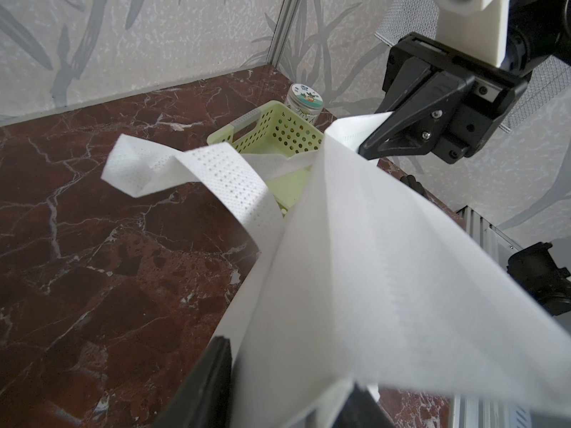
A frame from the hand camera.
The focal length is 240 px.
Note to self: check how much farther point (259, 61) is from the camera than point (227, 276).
44.4 cm

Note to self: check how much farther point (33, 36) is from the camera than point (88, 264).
4.6 cm

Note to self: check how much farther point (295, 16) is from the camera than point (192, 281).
40.8 cm

